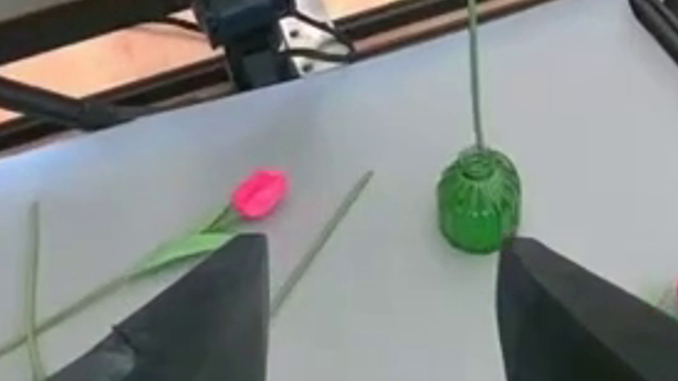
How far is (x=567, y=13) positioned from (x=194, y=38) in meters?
0.383

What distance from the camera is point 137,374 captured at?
0.218 ft

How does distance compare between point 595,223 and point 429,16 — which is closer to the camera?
point 595,223

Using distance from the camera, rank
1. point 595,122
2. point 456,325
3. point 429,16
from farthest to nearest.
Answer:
point 429,16 > point 595,122 > point 456,325

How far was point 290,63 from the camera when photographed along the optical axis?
0.758 metres

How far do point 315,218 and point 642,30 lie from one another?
1.181 ft

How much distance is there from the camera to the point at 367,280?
632 millimetres

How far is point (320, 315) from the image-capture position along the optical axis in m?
0.620

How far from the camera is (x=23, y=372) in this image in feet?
2.051

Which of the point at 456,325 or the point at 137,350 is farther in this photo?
the point at 456,325

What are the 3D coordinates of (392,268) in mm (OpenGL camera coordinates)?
(41, -60, -637)

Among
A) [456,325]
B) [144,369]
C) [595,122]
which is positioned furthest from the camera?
[595,122]

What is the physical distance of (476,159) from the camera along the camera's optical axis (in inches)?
23.87

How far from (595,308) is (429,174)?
606mm

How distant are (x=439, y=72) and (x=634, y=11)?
7.88 inches

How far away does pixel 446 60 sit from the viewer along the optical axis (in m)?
0.763

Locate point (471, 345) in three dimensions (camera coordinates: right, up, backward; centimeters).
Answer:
(9.5, -11.0, -59.0)

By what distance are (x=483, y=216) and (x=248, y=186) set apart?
0.199 m

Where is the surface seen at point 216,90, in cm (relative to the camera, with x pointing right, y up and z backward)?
(-12.3, 10.0, -78.8)

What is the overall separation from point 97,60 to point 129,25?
6.3 cm

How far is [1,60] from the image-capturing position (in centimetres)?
217.1

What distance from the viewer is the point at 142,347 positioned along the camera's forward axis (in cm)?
7.1

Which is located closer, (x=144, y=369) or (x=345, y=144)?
(x=144, y=369)
